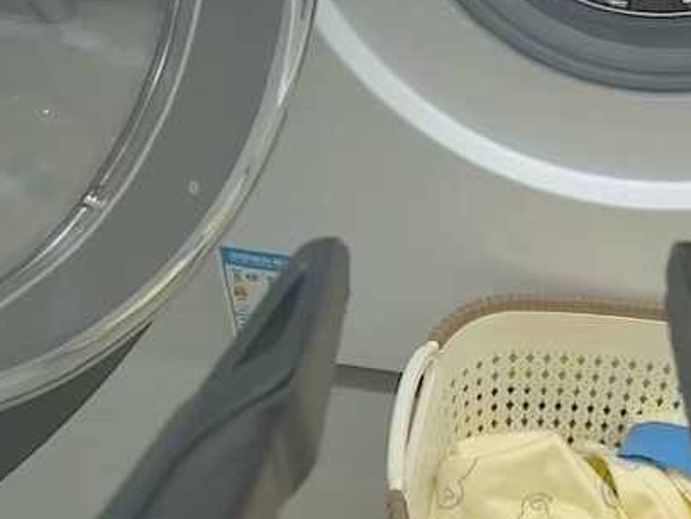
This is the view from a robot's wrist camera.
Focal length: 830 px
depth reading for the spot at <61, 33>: 13.0 in
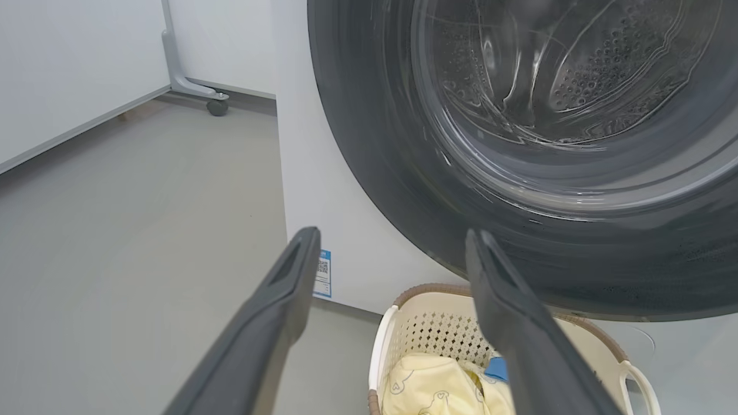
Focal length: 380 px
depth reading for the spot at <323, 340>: 23.1 in
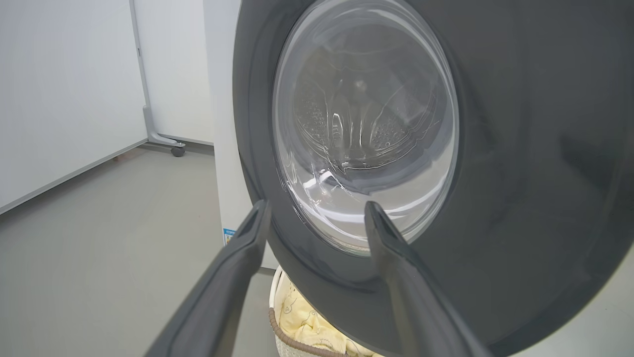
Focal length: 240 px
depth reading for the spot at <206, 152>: 49.6 in
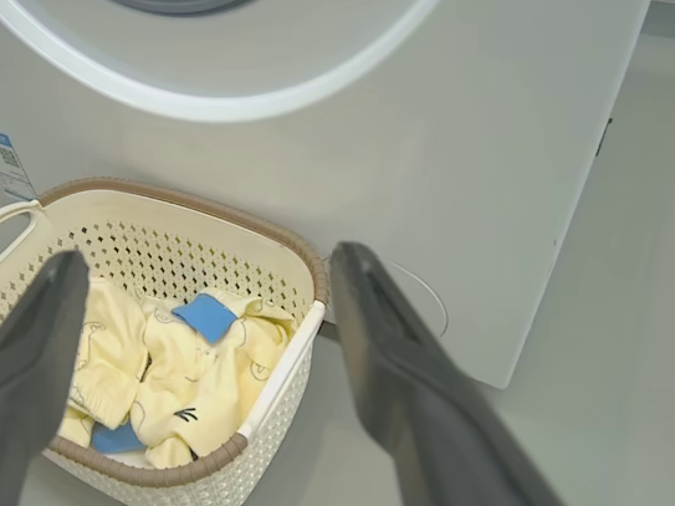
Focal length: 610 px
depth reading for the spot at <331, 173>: 16.7 in
